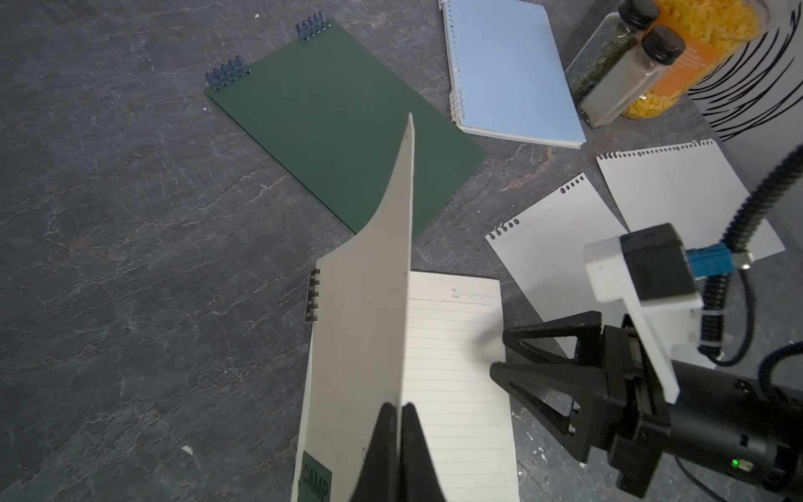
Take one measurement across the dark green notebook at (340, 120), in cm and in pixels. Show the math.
Real size ≈ 26.4 cm
Opposite edges: (267, 55), (440, 209)
Apparent size = sqrt((440 - 267)^2 + (209 - 55)^2) = 232 px
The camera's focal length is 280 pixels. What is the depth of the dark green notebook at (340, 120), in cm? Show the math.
Depth = focal length * real size / apparent size = 280 * 26.4 / 232 = 31.9 cm
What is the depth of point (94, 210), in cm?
24.1
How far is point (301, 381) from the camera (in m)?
0.230
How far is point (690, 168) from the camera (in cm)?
41.8
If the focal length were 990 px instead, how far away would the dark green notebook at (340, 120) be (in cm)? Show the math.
Depth = focal length * real size / apparent size = 990 * 26.4 / 232 = 112.7 cm
